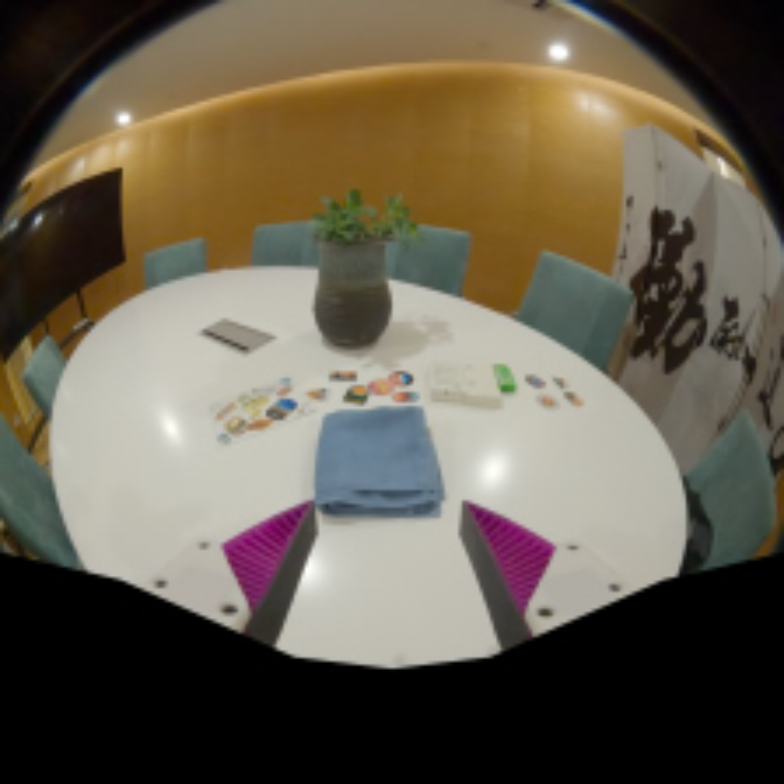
width (the blue towel at pixel x=376, y=460): 18.1 centimeters
